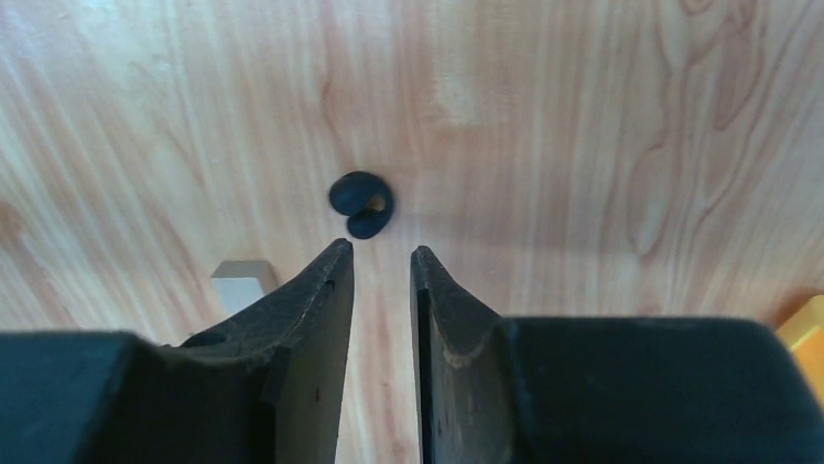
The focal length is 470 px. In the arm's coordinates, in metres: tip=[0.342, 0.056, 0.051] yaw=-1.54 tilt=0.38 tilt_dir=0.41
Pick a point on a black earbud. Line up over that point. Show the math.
Black earbud: pixel (359, 193)
Spot straight below the gripper: (397, 196)
Offset right in the image ≈ -0.014 m
Offset up in the image ≈ 0.003 m
Image right, in the arm's axes = (cos(yaw), sin(yaw)) = (cos(-1.54), sin(-1.54)) = (0.031, -1.000)
Image up, in the arm's axes = (-sin(yaw), cos(yaw)) = (1.000, 0.031)
Move = offset right × image right + offset up × image up = -0.014 × (0.031, -1.000) + 0.003 × (1.000, 0.031) = (0.003, 0.014) m
New position = tip + move = (0.342, 0.056) + (0.003, 0.014) = (0.345, 0.070) m
Length of the move = √(0.003² + 0.014²) = 0.014 m
Lined up to begin with (within 0.02 m)? 0.014 < 0.02, so yes
